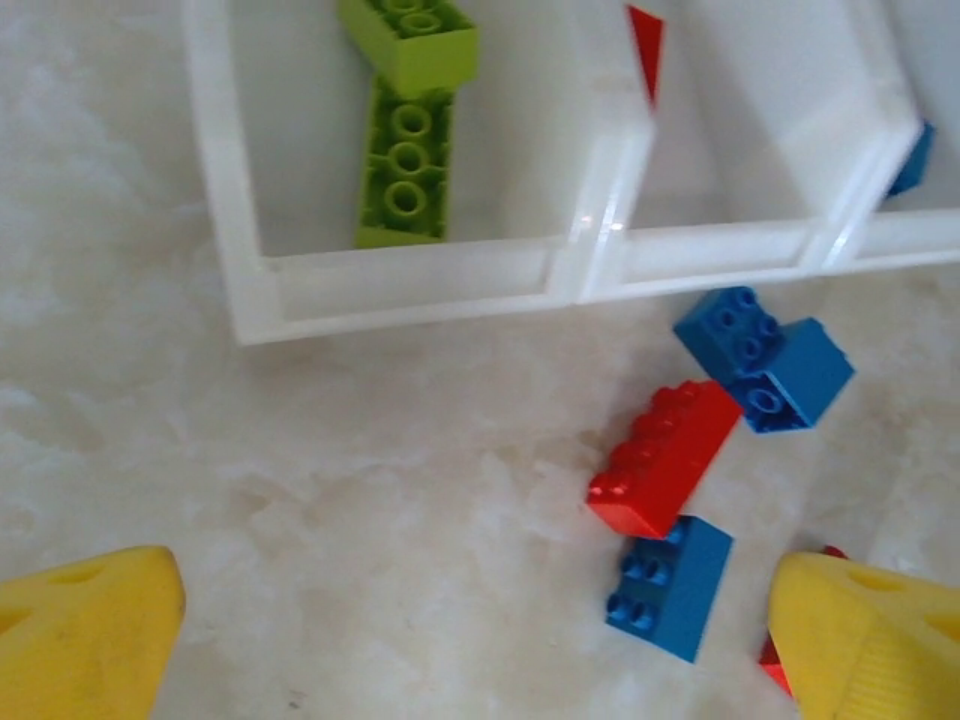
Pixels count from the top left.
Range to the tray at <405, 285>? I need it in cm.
~19.1 centimeters

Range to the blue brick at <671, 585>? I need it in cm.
~20.9 centimeters

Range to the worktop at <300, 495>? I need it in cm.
~20.7 centimeters

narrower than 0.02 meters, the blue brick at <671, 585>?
No

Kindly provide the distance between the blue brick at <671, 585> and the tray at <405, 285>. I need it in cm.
~14.0 centimeters

